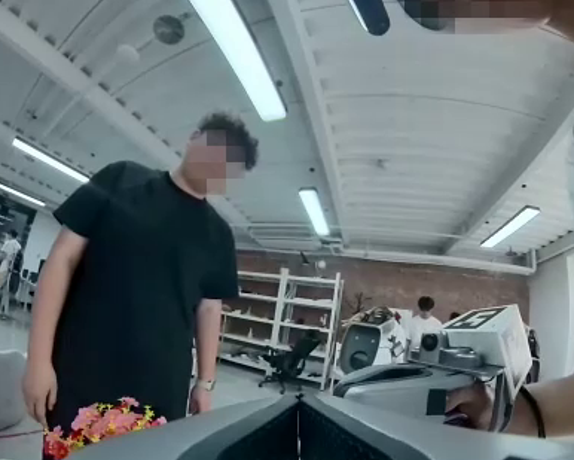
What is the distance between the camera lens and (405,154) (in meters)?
2.289

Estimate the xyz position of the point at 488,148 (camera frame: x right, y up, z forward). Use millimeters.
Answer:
(1973, 938, 1811)

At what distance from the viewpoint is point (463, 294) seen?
3578mm

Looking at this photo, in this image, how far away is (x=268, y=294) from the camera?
4.560 metres

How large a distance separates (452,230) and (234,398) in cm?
445.7

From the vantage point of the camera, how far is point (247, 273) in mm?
4694

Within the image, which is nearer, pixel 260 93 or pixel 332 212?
pixel 260 93

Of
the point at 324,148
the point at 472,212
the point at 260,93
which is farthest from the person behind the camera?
the point at 472,212

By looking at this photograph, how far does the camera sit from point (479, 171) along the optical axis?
212.5 cm

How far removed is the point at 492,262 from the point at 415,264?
161.8cm

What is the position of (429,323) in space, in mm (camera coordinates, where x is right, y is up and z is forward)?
(2187, -1347, 2851)

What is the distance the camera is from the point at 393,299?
3.934 meters

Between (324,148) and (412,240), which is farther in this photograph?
(412,240)

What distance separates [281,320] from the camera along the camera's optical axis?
4.043 m

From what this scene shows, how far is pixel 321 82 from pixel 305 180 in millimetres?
1488

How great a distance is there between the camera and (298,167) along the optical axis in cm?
294.3

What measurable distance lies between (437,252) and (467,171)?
2.386 meters

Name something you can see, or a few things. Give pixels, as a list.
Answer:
- black shirt (137,288)
